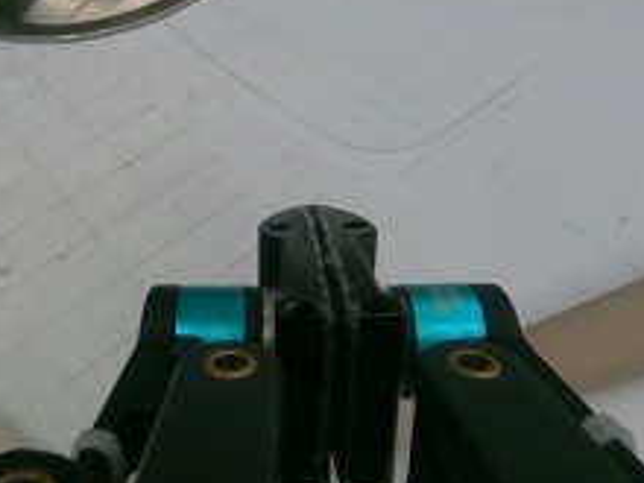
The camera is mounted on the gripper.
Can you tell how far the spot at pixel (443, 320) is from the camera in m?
0.081 meters

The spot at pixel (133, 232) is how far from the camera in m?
0.192 meters

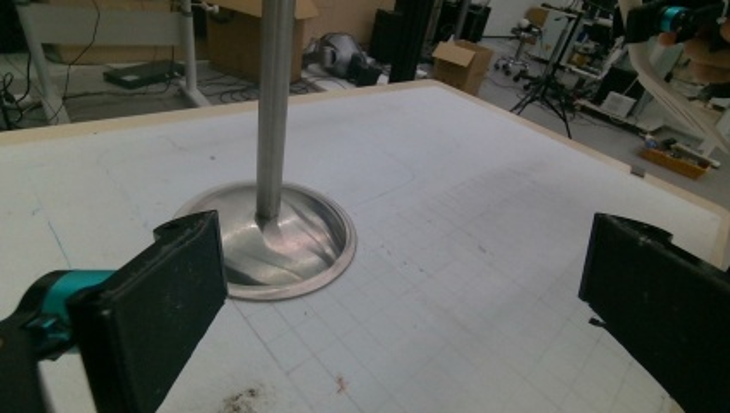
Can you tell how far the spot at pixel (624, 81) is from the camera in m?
3.078 meters

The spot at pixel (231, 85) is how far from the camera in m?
2.139 meters

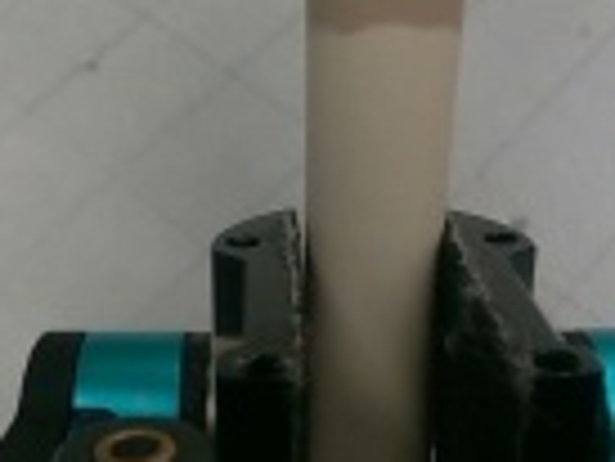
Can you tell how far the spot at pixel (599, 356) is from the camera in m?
0.081 meters

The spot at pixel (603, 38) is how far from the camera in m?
0.145 meters

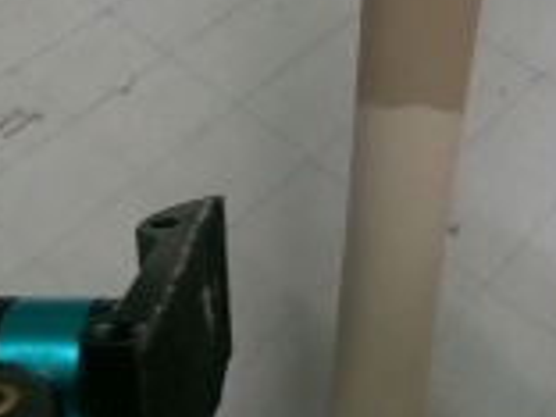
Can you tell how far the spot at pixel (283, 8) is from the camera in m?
0.166 meters

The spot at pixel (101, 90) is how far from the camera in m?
0.153 meters

